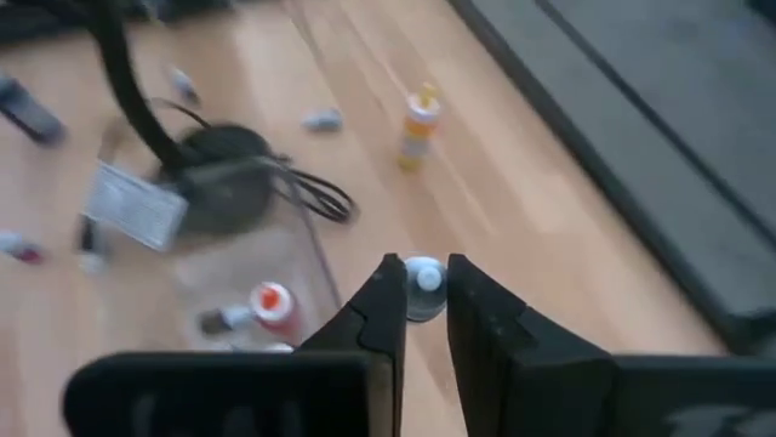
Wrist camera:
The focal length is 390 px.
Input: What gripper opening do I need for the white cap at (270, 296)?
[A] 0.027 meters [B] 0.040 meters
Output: A
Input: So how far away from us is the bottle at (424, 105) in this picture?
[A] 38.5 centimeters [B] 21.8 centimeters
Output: A
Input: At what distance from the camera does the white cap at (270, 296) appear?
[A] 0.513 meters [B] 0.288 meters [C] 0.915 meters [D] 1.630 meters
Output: B
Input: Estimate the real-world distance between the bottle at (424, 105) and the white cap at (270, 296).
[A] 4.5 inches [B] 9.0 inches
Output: B
